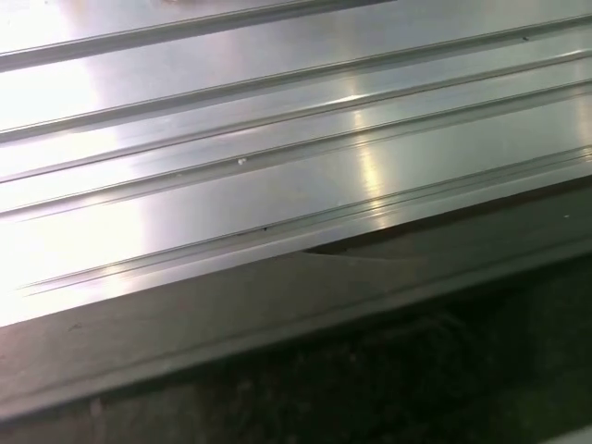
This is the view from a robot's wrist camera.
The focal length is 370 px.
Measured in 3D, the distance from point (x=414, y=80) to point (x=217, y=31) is 114 millimetres.
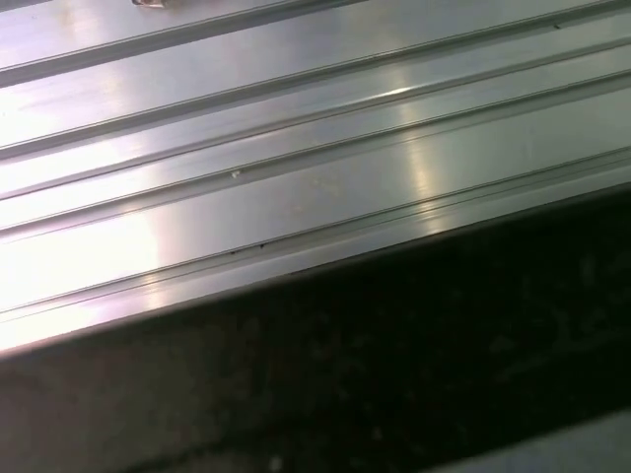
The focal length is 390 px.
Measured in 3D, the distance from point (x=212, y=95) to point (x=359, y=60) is 77 millimetres.
